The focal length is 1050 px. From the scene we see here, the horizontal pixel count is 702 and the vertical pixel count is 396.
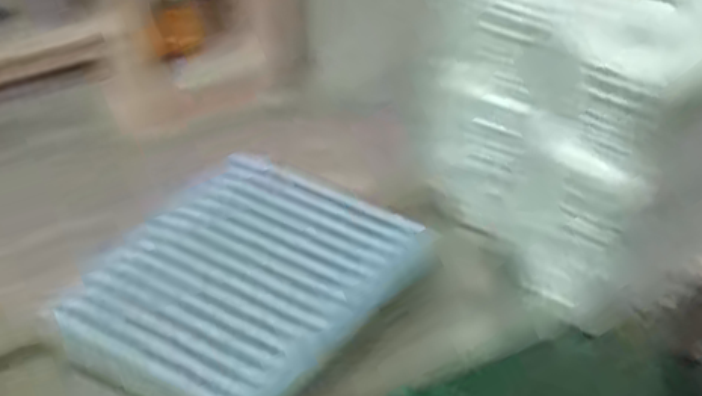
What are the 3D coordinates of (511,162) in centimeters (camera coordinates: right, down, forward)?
(8.0, -1.8, 51.9)

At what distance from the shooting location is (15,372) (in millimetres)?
514

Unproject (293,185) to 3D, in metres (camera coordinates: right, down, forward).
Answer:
(-0.031, -0.007, 0.566)

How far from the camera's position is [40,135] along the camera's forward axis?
9.320ft

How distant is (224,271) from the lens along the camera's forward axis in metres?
0.52

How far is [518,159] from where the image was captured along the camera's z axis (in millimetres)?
516

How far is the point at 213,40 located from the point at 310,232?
7.146ft

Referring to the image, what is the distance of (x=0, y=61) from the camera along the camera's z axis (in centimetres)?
251.5

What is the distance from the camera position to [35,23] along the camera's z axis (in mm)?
2412

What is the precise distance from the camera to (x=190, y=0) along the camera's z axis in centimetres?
252.5

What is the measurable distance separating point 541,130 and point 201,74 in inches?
90.90

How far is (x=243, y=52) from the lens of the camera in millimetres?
2709

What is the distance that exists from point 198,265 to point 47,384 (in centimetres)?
9.0

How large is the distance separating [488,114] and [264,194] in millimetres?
129

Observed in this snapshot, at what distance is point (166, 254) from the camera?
521 millimetres

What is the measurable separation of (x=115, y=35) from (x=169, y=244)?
2114 millimetres

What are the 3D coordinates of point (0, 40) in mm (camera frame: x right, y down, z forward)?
(-806, -364, 2452)

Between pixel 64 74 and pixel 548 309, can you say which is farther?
pixel 64 74

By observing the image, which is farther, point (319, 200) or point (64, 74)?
point (64, 74)

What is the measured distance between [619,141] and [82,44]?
2.25 m
